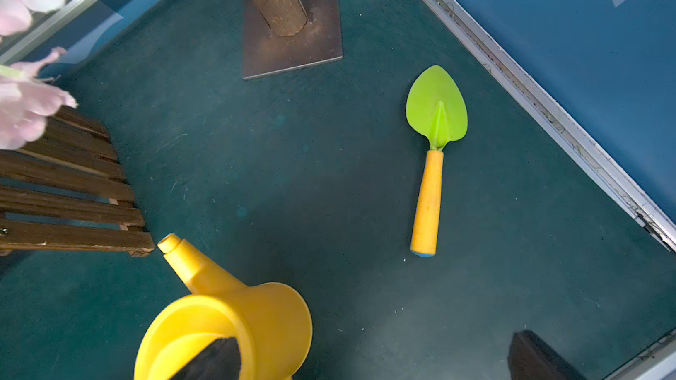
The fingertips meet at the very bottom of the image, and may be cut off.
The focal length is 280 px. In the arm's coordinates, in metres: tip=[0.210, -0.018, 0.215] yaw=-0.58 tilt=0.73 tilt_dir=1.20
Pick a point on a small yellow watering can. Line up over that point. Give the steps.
Small yellow watering can: pixel (262, 315)
Spot straight below the gripper: (402, 303)
Gap right in the picture ≈ -0.110 m
Gap up in the picture ≈ -0.004 m
Picture right, in the arm's axes = (cos(yaw), sin(yaw)) = (cos(-0.58), sin(-0.58)) = (0.836, -0.548)
Picture up, in the arm's axes = (-sin(yaw), cos(yaw)) = (0.548, 0.836)
Move = gap right × picture right + gap up × picture up = -0.110 × (0.836, -0.548) + (-0.004) × (0.548, 0.836) = (-0.094, 0.057) m
Goal = tip + move = (0.210, -0.018) + (-0.094, 0.057) = (0.116, 0.039) m
Distance to move = √((-0.094)² + 0.057²) = 0.110 m
Lined up before the move (within 0.02 m)? 0.110 ≥ 0.02, so no
